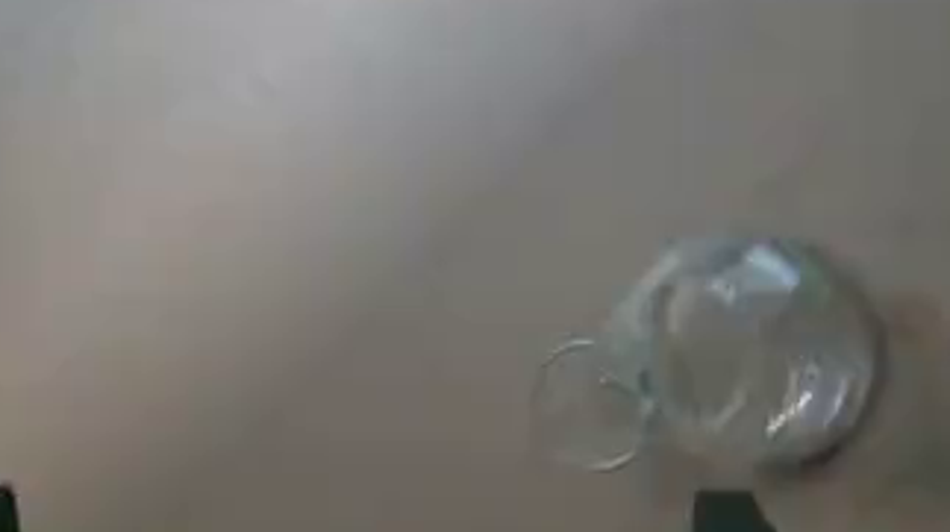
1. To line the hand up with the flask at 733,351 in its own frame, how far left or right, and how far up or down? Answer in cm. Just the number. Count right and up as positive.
(+12.4, -7.2)
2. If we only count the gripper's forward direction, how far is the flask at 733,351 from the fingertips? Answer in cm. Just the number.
27.0
